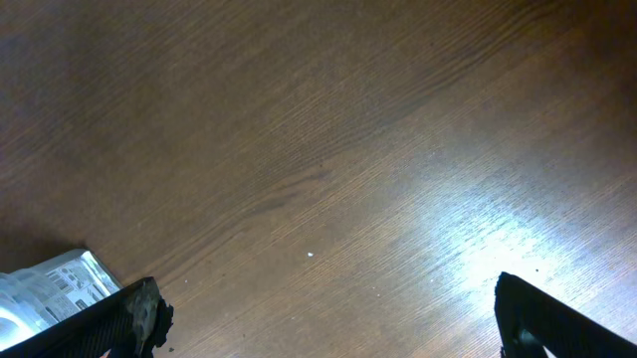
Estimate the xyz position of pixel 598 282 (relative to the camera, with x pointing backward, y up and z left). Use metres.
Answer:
(-0.353, -0.116, -0.312)

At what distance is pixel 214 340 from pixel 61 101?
284 mm

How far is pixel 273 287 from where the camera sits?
338mm

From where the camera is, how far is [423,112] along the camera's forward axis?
32.3 centimetres

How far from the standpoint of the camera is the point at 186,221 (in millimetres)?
326

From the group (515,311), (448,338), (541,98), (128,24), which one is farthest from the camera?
(448,338)

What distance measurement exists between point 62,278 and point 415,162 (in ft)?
1.106

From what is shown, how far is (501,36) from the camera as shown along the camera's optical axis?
1.040 feet

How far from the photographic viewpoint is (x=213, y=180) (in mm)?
322

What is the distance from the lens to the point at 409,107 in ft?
1.055

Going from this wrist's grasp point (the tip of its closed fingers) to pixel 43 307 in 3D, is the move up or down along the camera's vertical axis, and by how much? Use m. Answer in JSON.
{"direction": "down", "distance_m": 0.065}

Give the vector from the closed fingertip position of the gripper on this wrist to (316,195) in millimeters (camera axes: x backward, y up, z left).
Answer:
(-234, 17, -1)

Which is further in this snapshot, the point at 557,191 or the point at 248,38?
the point at 557,191

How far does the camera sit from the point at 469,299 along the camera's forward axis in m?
0.349

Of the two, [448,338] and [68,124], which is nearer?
[68,124]

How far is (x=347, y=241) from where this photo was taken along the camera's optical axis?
1.100ft

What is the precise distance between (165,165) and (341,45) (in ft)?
0.685

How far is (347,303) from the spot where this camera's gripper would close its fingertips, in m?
0.270

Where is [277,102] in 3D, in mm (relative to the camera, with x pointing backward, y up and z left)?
(-316, 73, 37)

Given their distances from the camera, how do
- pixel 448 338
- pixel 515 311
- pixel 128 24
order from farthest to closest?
1. pixel 448 338
2. pixel 128 24
3. pixel 515 311

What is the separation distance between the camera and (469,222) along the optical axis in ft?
1.111

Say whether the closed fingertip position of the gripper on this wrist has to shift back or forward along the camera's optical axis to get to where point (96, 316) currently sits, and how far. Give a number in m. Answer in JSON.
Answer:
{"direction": "back", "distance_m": 0.027}

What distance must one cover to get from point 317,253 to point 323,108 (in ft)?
0.483

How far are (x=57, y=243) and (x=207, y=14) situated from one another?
0.894 ft

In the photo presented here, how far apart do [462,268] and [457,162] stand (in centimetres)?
11.5

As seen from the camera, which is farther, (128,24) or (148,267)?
(148,267)

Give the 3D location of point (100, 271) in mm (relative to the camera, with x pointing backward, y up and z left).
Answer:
(-312, -92, 210)
